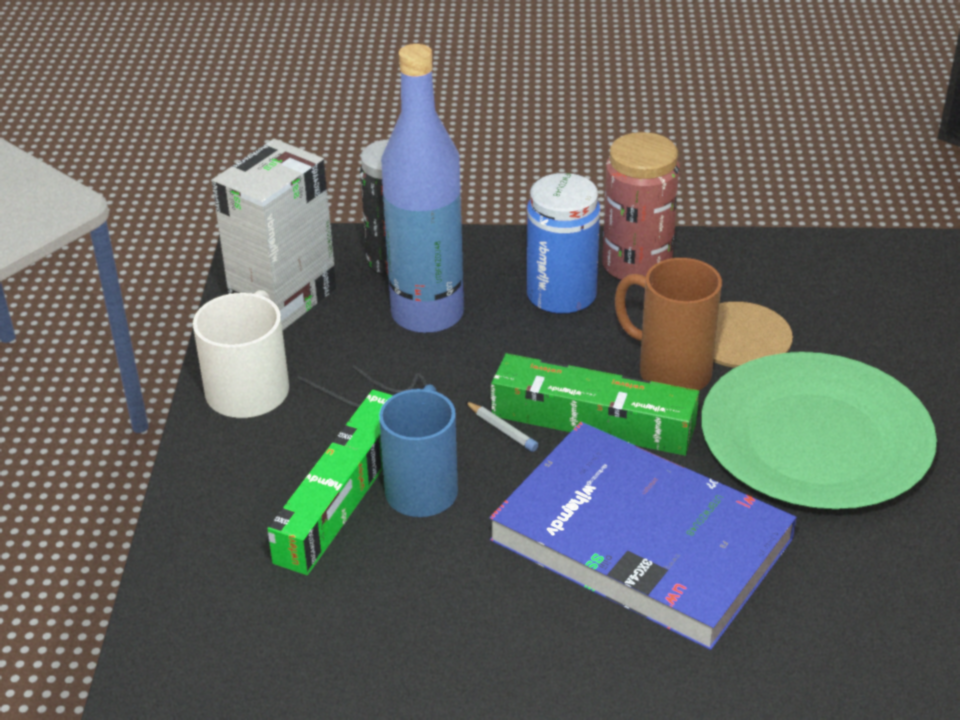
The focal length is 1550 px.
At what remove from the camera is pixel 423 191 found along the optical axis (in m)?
1.482

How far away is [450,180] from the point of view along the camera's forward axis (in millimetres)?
1491

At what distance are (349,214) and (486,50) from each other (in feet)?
2.393

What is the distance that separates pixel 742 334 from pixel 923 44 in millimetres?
2334

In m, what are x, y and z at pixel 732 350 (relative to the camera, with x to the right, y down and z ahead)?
(0.253, -0.010, 1.557)

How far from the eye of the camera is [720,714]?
1.220 metres

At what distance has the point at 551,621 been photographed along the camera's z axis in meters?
1.296

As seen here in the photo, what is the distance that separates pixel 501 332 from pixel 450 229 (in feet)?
0.427

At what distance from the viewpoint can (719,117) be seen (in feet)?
11.218

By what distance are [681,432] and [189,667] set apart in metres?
0.489

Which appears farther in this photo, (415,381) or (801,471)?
(415,381)

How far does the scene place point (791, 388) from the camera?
1507 mm

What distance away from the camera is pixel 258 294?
59.78 inches

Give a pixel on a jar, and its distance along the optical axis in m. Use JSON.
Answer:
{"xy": [562, 243], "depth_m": 1.549}

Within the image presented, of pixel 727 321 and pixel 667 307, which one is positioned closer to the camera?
pixel 667 307

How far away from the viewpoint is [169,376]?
2.771 m

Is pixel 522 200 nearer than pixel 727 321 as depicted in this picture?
No

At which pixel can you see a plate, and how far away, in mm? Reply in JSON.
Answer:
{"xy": [818, 430], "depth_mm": 1465}

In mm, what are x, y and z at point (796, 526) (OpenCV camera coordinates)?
(280, 147, 1375)
